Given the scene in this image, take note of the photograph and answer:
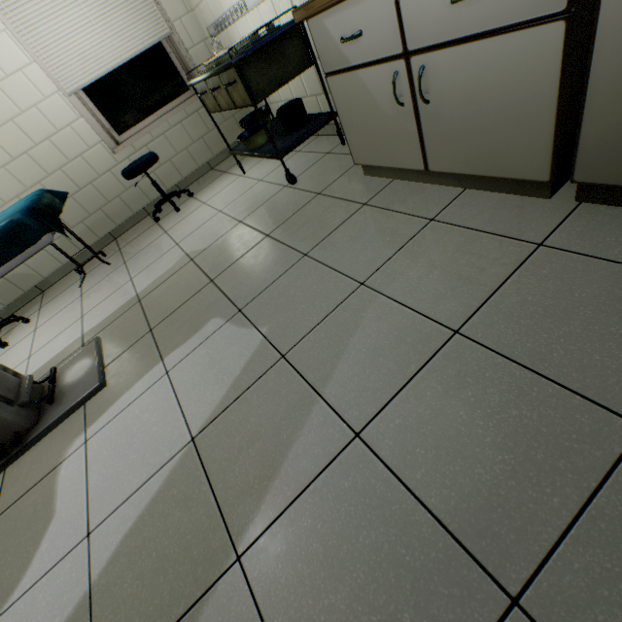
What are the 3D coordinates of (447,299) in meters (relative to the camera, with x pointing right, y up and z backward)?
(0.53, 0.04, -1.21)

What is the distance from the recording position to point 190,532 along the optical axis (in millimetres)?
1036

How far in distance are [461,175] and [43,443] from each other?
8.68 ft

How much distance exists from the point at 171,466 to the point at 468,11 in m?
1.98

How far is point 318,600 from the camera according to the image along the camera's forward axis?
78 centimetres

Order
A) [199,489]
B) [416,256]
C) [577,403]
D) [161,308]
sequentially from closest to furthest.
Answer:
[577,403] → [199,489] → [416,256] → [161,308]

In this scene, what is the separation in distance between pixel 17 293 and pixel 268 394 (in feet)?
12.9

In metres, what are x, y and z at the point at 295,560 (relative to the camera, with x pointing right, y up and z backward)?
(-0.04, -0.69, -0.86)

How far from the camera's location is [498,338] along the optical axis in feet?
3.37

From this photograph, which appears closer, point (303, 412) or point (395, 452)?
point (395, 452)

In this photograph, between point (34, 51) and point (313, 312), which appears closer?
point (313, 312)

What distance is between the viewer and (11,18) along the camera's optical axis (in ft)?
8.91

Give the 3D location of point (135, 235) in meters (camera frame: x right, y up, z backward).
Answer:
(-2.02, 0.87, -3.59)

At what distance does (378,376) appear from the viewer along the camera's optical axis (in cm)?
112

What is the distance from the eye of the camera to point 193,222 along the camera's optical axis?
3.05 m

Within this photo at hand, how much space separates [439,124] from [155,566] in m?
2.06

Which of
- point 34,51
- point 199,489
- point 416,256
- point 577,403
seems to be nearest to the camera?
point 577,403

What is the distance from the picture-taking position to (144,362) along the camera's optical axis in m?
1.81

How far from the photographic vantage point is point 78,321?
263cm

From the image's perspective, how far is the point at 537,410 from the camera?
85 cm

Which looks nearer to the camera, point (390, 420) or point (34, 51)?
point (390, 420)

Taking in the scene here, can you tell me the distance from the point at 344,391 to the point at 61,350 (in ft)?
7.85

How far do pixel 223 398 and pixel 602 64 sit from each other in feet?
5.65
